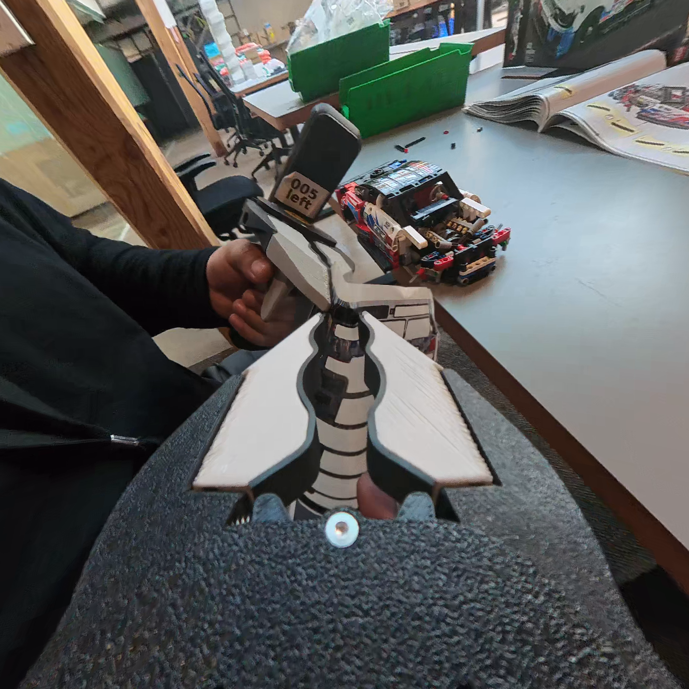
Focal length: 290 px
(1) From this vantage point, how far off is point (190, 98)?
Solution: 400.7 centimeters
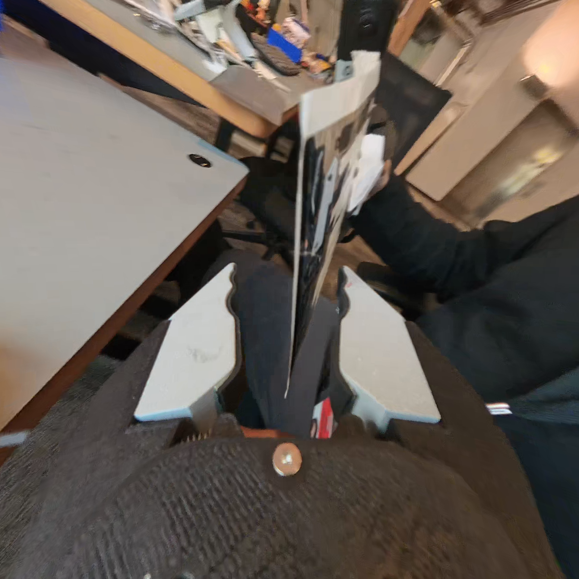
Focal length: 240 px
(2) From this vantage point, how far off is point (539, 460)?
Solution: 15.4 centimeters
